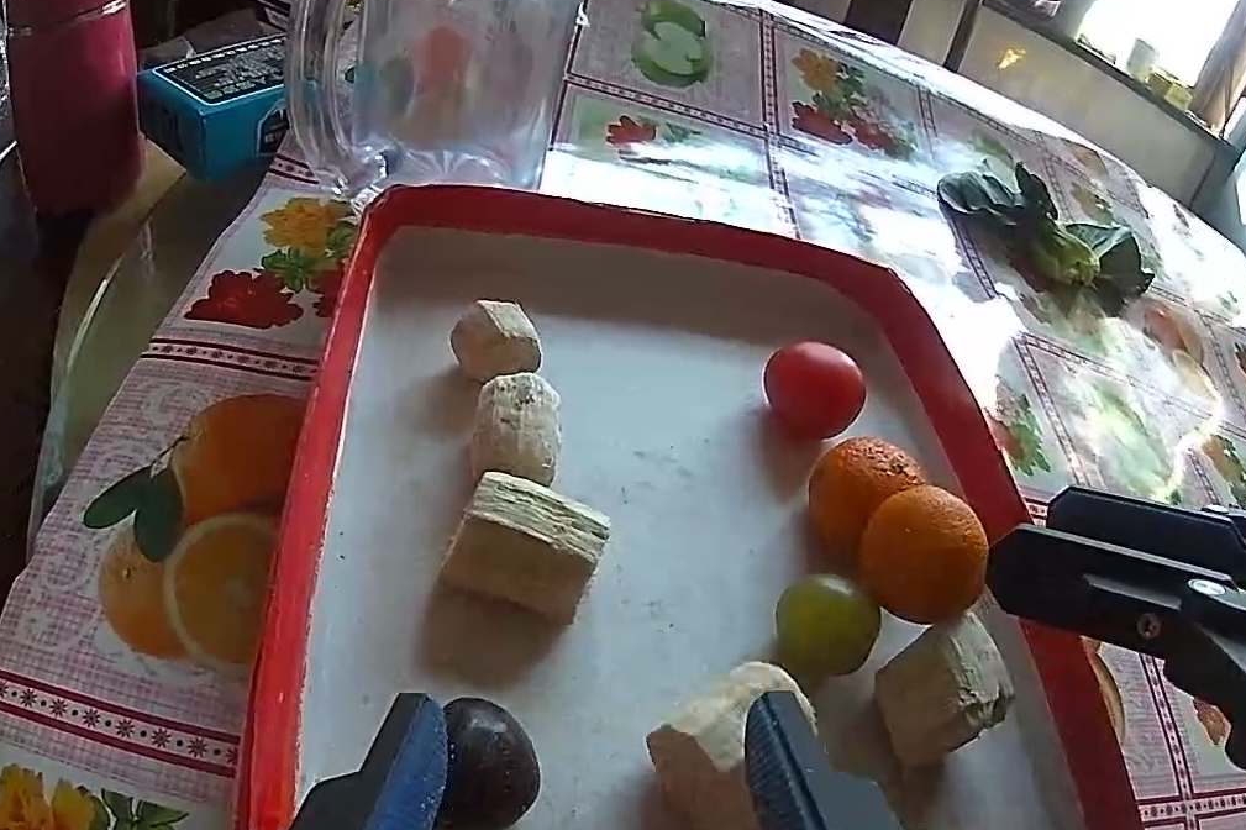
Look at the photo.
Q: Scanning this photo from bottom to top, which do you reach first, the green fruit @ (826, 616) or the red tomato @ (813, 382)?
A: the green fruit
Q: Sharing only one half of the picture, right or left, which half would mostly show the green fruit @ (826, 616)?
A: right
